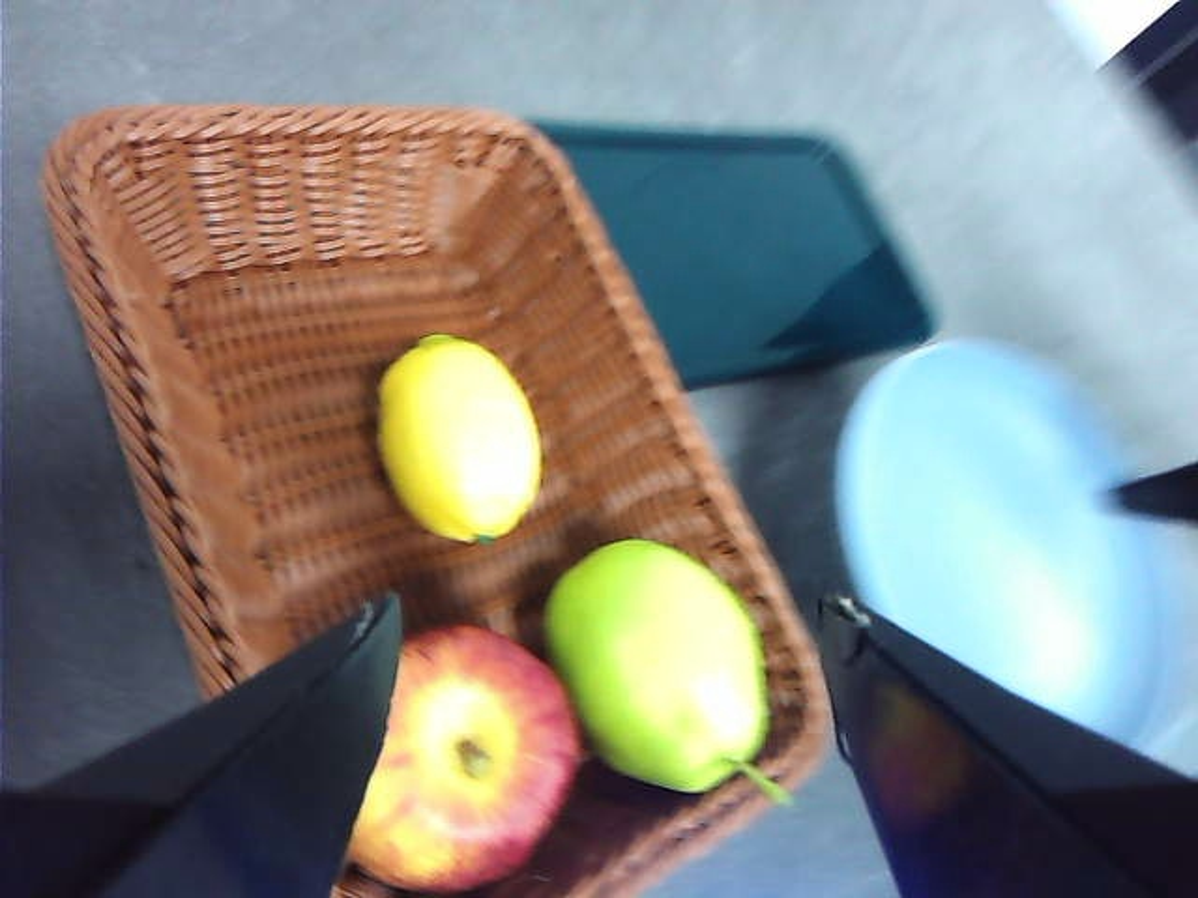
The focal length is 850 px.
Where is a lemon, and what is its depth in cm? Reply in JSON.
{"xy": [459, 440], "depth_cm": 29.3}
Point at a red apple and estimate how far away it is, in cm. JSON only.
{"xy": [468, 758], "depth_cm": 24.1}
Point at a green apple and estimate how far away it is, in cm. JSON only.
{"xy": [659, 659], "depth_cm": 27.3}
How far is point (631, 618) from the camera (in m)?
0.279
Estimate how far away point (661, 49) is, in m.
0.540
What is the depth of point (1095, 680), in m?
0.453
